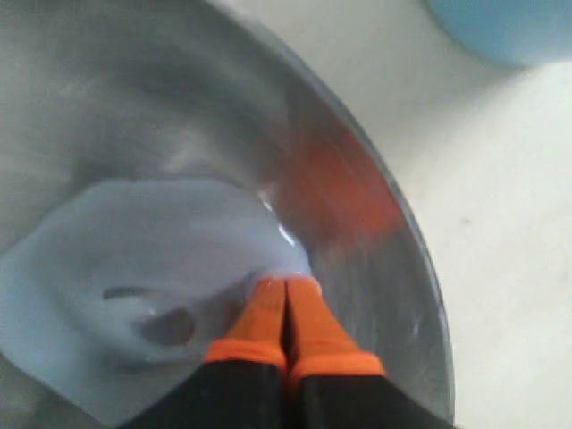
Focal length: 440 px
How far apart, point to point, are the surface at (494, 102) and the surface at (437, 234)? Answer in a sentence. My estimate is 46 millimeters.
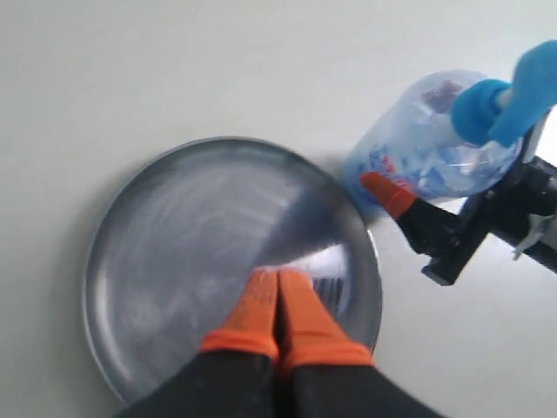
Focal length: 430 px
How far apart, point to point, are the surface at (119, 331) and the surface at (440, 320)? Answer in a sentence. My estimate is 303 millimeters.
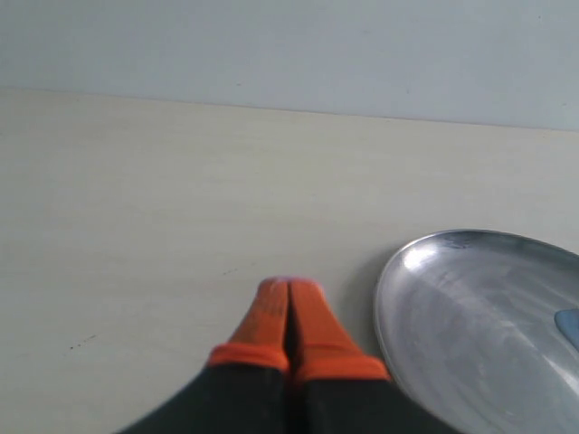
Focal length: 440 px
How far apart, point to point, are the surface at (147, 334) and the surface at (195, 325)? Answer in a sentence. My estimate is 34 millimeters.
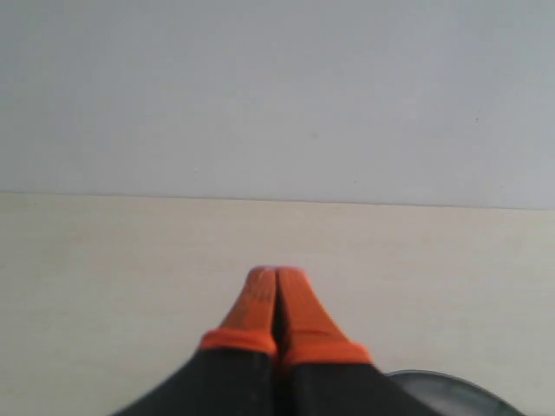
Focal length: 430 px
How far apart, point to point, are the surface at (422, 233) and the surface at (444, 153)? Answer in a sentence. My estimate is 126 millimeters.
